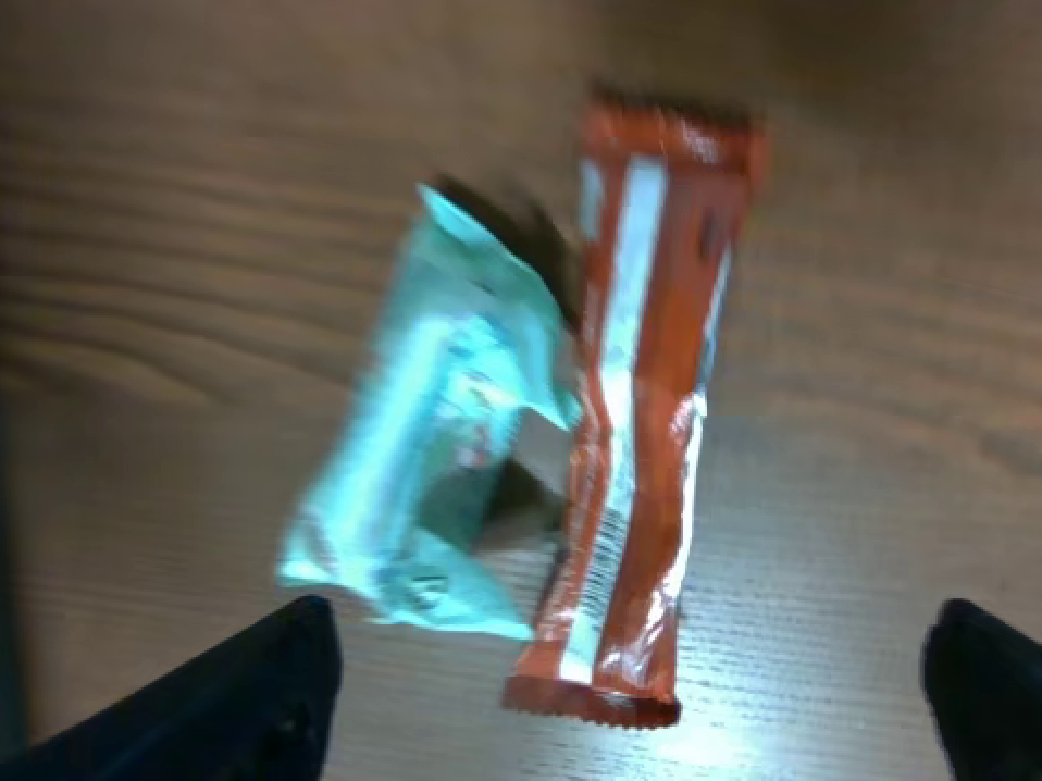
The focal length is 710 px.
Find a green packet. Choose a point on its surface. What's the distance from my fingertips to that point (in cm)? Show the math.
Where the fingertips would meet: at (621, 640), depth ≈ 9.5 cm
Green packet: at (470, 327), depth ≈ 17.1 cm
Ahead = object depth − fingertip depth = 17.1 − 9.5 = 7.6 cm
Right of the fingertips ≈ -3.7 cm
Down from the fingertips ≈ -4.9 cm
Total distance = √(ahead² + right² + down²) = √(7.6² + (-3.7)² + (-4.9)²) = 9.8 cm
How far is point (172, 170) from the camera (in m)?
0.216
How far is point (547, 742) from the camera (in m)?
0.240
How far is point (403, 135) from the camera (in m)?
0.209
